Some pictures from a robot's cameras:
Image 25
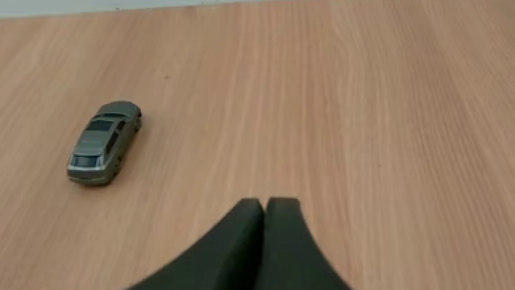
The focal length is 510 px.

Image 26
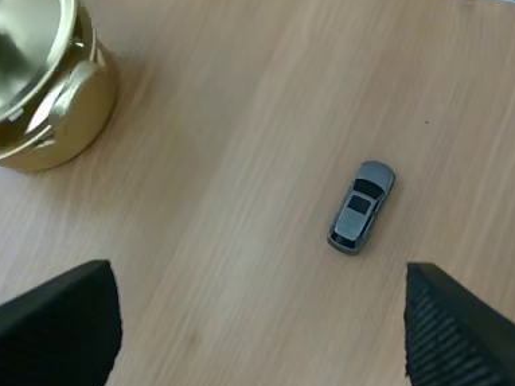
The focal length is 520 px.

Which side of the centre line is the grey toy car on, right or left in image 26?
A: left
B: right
B

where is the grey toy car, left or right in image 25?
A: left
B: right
A

